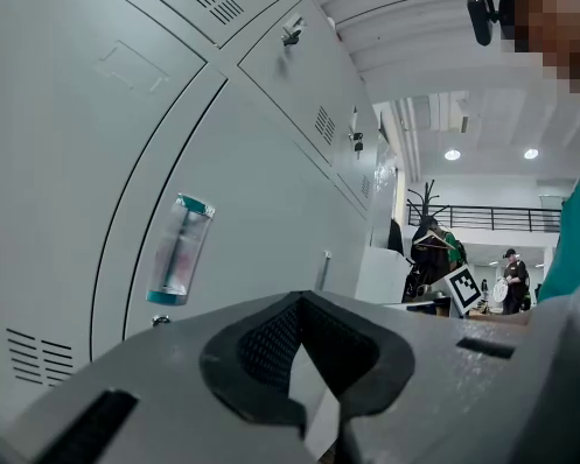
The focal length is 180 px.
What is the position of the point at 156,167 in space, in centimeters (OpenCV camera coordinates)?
(-12.2, -5.5, 13.3)

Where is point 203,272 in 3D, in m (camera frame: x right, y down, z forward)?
(-0.094, 0.046, 0.185)

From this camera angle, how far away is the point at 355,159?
1.508 feet

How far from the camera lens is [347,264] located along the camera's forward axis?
1.566 ft

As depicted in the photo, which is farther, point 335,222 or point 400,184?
point 400,184

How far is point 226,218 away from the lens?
197 millimetres

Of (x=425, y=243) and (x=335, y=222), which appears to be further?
(x=425, y=243)

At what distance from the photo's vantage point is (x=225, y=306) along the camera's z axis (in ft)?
0.693

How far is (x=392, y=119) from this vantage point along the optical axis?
11.244 ft

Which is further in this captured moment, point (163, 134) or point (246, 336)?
point (163, 134)

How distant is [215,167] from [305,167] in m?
0.163

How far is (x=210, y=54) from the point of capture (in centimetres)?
13.4

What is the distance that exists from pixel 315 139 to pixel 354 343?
12.83 inches

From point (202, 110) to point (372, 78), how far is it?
194.2 cm

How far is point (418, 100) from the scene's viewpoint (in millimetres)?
2843

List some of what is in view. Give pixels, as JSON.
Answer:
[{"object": "clear handle", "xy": [180, 250]}]

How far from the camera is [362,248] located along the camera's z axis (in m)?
0.568

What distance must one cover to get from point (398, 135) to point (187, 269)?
5477 mm
